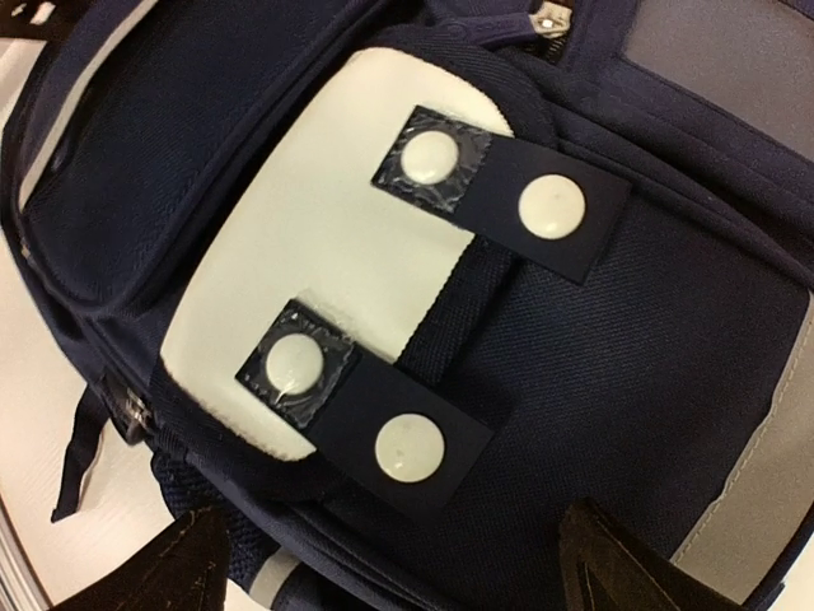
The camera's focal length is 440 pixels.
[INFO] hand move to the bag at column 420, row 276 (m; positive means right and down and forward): [0.003, -0.050, 0.029]
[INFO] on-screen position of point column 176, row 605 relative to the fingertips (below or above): below
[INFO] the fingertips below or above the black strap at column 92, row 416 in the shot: below
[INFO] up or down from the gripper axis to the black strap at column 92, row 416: down
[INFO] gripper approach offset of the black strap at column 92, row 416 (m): 0.118
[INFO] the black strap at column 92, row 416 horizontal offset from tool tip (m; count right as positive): -0.204
